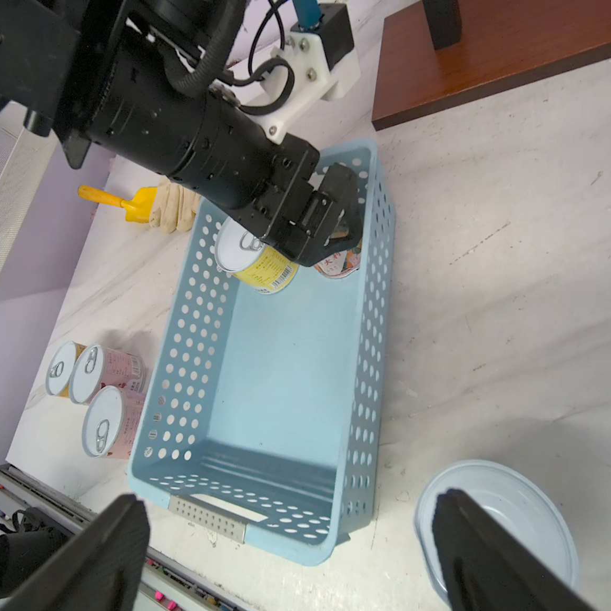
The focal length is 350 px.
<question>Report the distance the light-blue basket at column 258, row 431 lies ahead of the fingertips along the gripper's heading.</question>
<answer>Approx. 20.5 centimeters</answer>
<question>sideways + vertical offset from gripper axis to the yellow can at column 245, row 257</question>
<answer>Left: 4.5 centimeters; down: 3.1 centimeters</answer>
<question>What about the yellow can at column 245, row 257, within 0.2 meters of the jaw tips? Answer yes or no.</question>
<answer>No</answer>
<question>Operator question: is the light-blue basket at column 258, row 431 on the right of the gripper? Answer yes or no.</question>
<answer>No</answer>
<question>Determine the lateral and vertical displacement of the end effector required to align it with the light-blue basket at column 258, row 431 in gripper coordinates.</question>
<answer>Left: 3.0 centimeters; down: 17.3 centimeters</answer>
